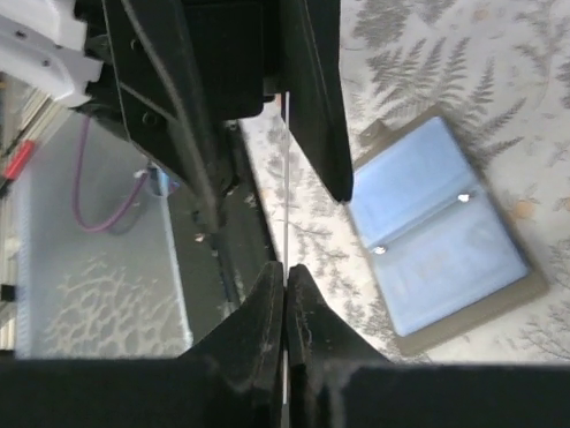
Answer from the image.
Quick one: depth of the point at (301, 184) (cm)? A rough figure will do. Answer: 45
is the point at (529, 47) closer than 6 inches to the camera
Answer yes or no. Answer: no
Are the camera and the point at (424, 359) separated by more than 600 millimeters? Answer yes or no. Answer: no
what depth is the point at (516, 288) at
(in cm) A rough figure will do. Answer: 31
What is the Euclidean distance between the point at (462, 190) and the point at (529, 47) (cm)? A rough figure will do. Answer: 11
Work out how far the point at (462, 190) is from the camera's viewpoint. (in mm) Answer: 335
